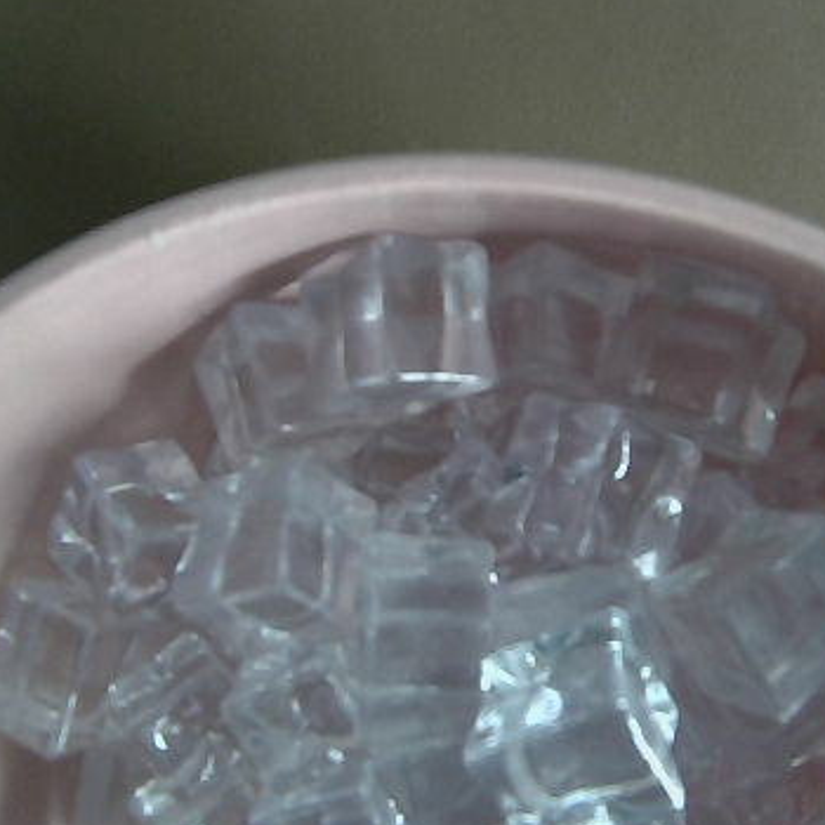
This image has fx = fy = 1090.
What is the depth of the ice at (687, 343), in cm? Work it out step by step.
Physical size ≈ 2.7 cm
Edge pixels: (627, 317), (789, 388)
Apparent size = √((789 - 627)² + (388 - 317)²) = 177 px
Distance = focal length × physical size / apparent size = 1090 × 2.7 / 177 = 16.6 cm
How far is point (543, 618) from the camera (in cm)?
15.7
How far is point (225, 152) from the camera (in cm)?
21.3
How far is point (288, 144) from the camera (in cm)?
21.2
